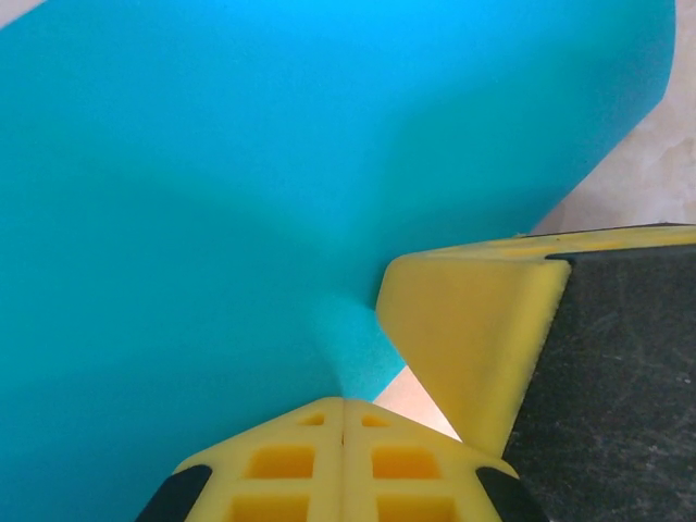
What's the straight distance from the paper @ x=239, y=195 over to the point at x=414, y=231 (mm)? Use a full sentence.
From the paper @ x=239, y=195 to the point at x=414, y=231 it is 41 mm.

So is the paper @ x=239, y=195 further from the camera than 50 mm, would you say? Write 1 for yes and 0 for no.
1

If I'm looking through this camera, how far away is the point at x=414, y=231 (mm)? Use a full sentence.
In this image, the depth of the point at x=414, y=231 is roughly 98 mm.

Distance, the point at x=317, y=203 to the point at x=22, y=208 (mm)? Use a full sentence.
Taking depth into account, the point at x=317, y=203 and the point at x=22, y=208 are 49 mm apart.

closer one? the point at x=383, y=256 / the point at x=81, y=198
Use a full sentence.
Of the two, the point at x=383, y=256 and the point at x=81, y=198, the one nearest the camera is the point at x=81, y=198.

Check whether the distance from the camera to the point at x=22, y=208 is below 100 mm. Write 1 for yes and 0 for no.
1

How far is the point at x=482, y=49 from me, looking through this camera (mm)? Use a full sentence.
In camera coordinates, the point at x=482, y=49 has a depth of 95 mm.

